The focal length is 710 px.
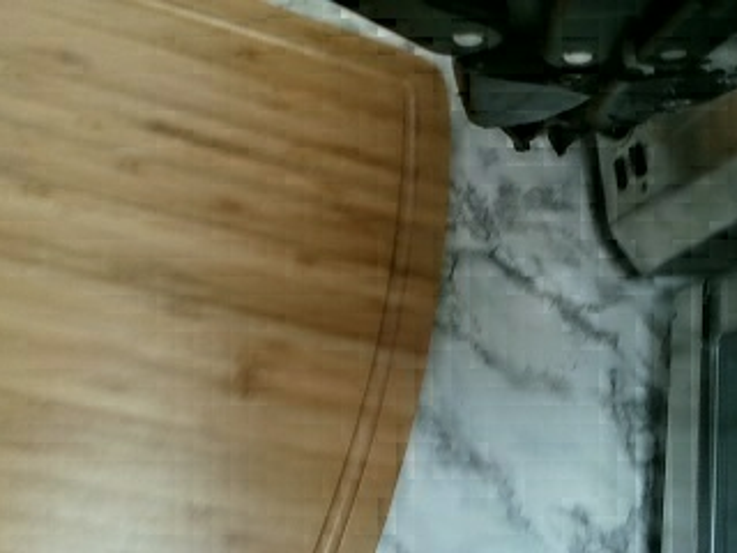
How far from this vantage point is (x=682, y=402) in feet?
1.09

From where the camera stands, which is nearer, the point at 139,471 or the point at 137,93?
the point at 139,471

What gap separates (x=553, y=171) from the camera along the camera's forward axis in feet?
1.32

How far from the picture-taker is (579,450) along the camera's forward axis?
0.36 m

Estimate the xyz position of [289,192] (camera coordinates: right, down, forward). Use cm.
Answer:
(-3.8, -4.1, 34.7)

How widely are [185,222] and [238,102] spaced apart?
0.07 metres

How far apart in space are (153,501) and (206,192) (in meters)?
0.14

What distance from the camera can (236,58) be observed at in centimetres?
35.9

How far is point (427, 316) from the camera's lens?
1.128 ft

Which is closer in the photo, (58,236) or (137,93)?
(58,236)

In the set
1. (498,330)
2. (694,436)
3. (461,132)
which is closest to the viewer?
(694,436)

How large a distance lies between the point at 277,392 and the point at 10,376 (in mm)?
107

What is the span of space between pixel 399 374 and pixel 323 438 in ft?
0.15

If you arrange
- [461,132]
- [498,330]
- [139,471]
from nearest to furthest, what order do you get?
[139,471] → [498,330] → [461,132]

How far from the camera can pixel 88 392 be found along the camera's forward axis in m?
0.30

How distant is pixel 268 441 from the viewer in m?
0.31

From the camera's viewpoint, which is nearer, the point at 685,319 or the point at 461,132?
the point at 685,319

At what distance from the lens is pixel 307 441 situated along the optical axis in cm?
31.6

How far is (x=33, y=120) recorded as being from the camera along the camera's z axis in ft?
1.08

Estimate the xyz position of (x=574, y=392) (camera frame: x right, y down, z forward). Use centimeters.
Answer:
(10.8, 6.1, 36.8)

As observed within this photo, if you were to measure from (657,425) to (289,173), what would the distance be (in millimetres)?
233

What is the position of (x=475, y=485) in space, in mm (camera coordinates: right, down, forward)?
(52, 101, 344)

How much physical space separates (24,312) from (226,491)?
0.11 metres
